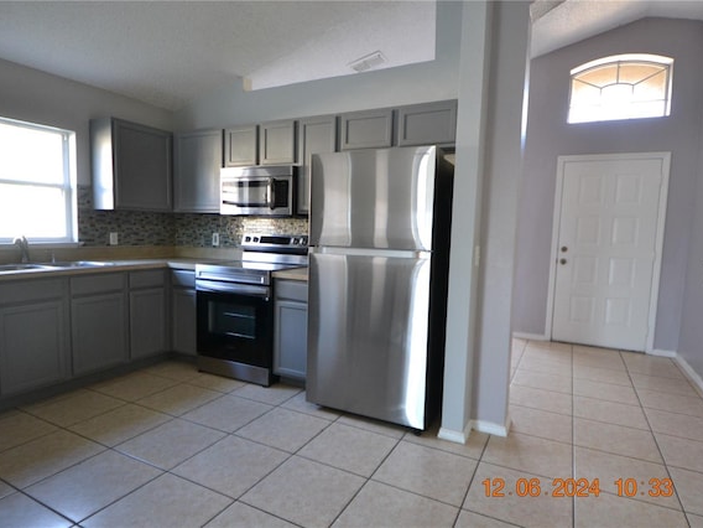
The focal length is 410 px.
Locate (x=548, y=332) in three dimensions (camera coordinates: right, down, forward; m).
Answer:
(2.19, 0.76, 4.50)

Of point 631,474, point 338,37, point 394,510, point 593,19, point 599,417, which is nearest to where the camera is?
point 394,510

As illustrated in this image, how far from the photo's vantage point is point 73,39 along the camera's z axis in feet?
9.40

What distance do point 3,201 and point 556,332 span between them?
5.24 m

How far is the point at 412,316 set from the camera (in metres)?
2.34

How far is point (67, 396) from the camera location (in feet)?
9.26

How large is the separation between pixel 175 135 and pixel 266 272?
1.93 meters

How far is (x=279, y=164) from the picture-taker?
346cm

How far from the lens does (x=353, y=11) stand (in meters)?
2.93

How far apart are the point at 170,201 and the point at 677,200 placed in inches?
192

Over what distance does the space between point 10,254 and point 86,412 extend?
141 cm

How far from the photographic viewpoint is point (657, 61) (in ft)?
13.1

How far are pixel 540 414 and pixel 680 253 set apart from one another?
2517 mm

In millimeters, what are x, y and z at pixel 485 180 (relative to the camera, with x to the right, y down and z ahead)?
(770, -479, 2328)

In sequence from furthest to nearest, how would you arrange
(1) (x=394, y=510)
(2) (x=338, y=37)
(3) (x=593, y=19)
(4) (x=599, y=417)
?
(3) (x=593, y=19)
(2) (x=338, y=37)
(4) (x=599, y=417)
(1) (x=394, y=510)

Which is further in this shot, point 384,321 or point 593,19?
point 593,19

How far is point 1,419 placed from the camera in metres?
2.45

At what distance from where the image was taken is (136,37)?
2990 millimetres

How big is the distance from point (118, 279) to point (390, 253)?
215cm

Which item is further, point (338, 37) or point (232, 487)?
point (338, 37)

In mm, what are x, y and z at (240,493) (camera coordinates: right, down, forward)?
(-497, 1028, 1816)

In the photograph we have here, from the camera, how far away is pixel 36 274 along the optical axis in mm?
2595

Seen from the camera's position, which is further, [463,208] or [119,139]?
[119,139]
